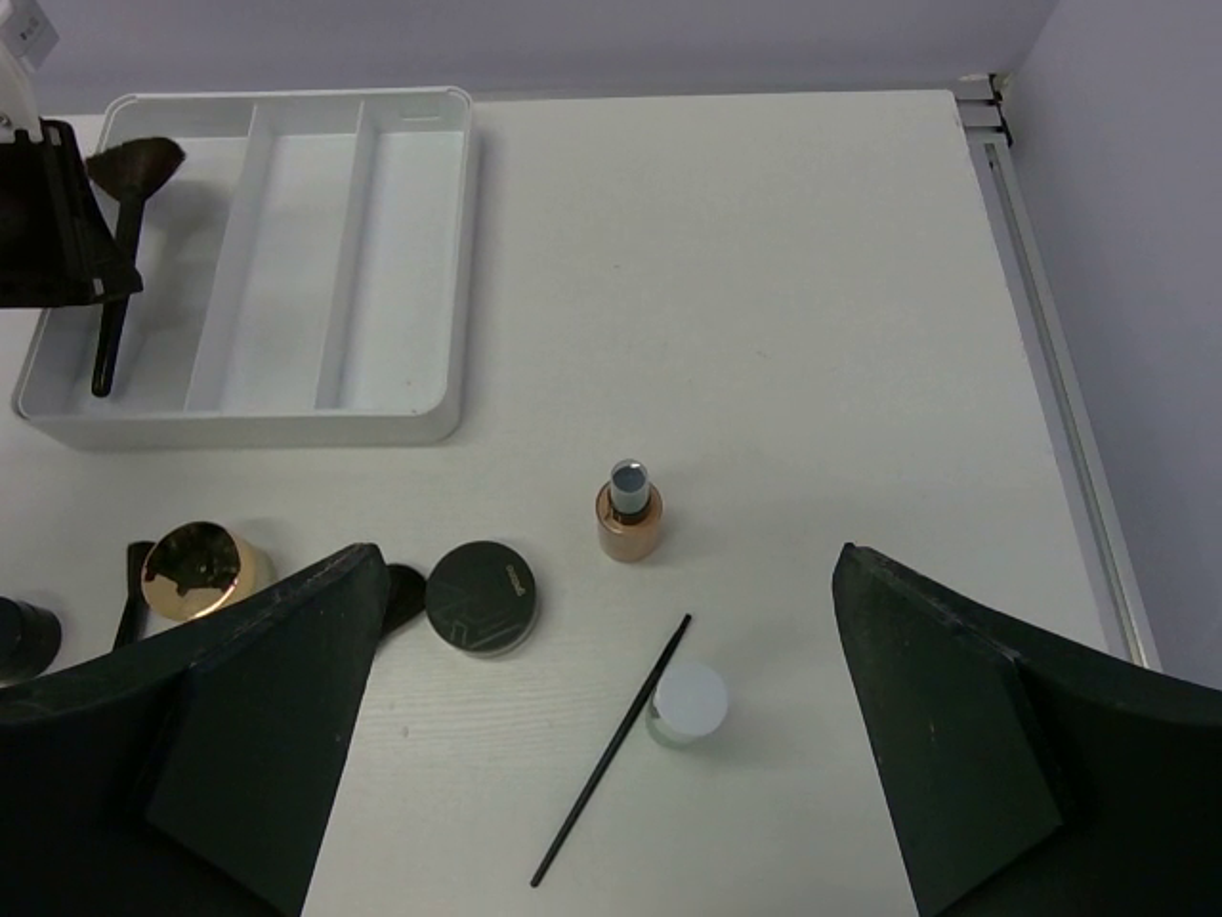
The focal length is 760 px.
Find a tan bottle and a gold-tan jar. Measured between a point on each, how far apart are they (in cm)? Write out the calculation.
Tan bottle: at (629, 516), depth ≈ 39.3 cm
Gold-tan jar: at (197, 568), depth ≈ 40.8 cm
Gap across the image ≈ 23.7 cm
Depth gap = 40.8 − 39.3 = 1.5 cm
Straight-line distance = √(gap across the image² + depth gap²) = √(23.7² + 1.5²) = 23.7 cm
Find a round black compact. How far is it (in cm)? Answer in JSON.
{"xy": [480, 597], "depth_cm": 41.9}
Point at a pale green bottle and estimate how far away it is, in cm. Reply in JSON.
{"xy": [688, 703], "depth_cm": 30.8}
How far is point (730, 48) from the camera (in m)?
0.603
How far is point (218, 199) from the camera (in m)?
0.558
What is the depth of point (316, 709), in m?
0.117
